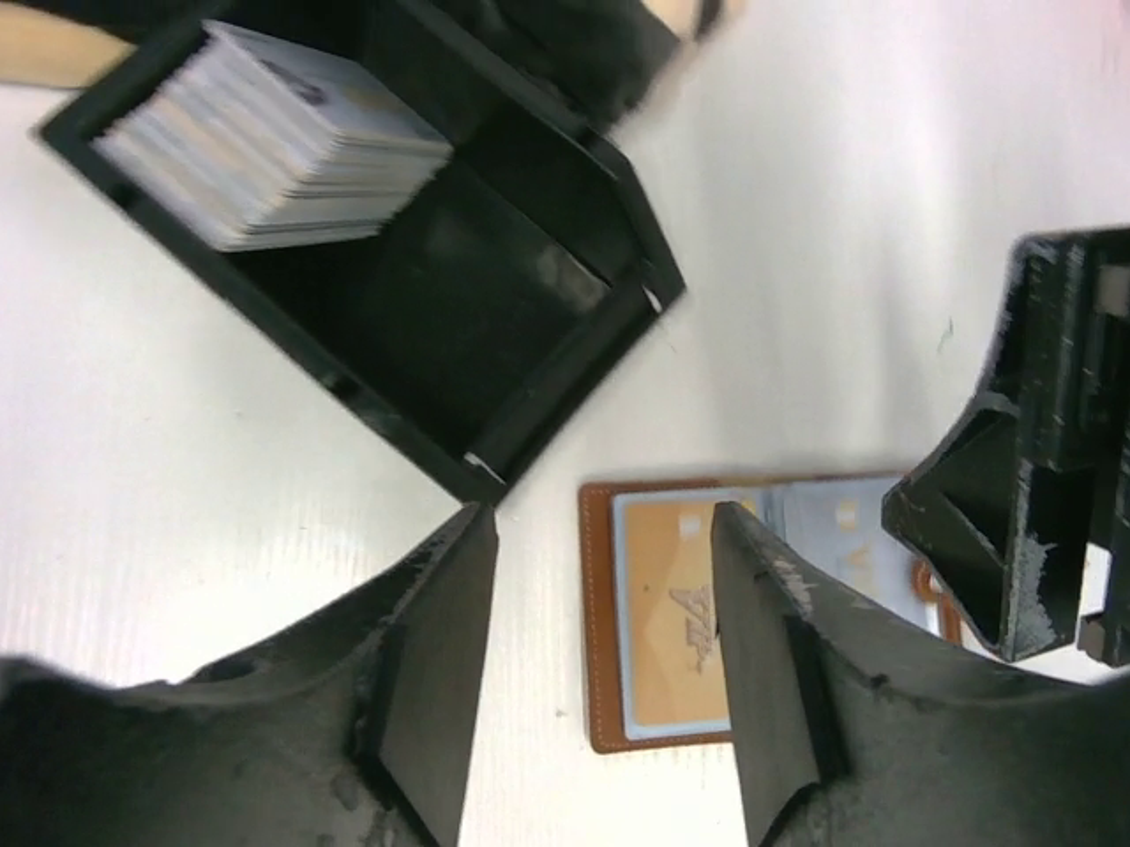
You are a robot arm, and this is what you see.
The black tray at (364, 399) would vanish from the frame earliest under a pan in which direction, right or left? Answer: right
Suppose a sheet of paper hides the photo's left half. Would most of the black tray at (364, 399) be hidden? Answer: yes
